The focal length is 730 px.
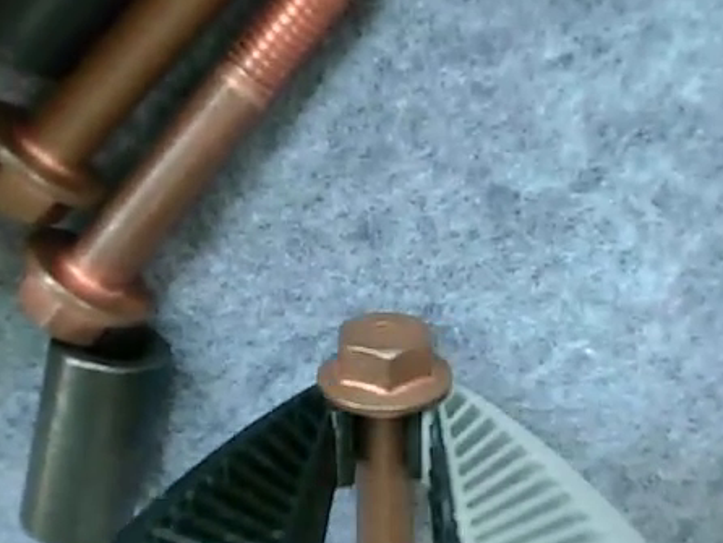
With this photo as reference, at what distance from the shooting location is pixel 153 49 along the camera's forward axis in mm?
98

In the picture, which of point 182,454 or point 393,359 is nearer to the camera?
point 393,359

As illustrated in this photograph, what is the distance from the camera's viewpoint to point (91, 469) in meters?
0.110

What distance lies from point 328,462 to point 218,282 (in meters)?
0.033

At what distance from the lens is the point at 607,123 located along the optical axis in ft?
0.339

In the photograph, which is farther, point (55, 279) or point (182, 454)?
point (182, 454)

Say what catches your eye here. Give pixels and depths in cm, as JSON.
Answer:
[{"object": "carpet", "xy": [662, 138], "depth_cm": 10.3}, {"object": "short sleeve", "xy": [91, 438], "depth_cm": 10.9}, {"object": "bolt", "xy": [385, 542], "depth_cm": 11.8}]

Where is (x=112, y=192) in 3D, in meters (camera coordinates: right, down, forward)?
(-0.035, -0.011, 0.106)

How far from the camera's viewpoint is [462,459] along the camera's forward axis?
3.89 inches

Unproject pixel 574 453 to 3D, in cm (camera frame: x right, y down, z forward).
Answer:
(3.5, 3.0, 11.9)

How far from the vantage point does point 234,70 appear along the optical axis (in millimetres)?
98

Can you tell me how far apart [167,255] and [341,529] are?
0.180 ft

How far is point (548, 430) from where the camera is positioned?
0.386 ft

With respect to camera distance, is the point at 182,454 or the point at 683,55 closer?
the point at 683,55

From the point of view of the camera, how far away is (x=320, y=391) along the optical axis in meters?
0.114

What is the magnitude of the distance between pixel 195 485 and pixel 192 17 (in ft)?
0.200

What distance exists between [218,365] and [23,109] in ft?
0.153

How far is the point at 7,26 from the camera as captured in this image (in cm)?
9.3
